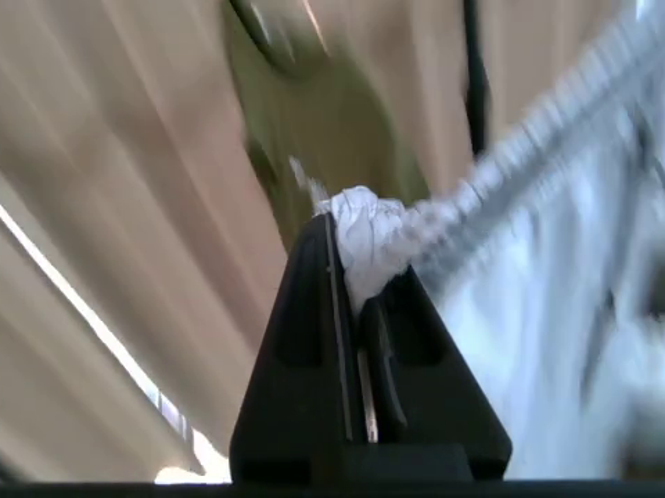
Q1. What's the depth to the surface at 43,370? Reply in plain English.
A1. Looks like 28.3 inches.

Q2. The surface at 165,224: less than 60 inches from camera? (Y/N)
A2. Y

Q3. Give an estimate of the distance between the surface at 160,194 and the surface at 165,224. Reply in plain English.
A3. Around 2.1 inches.

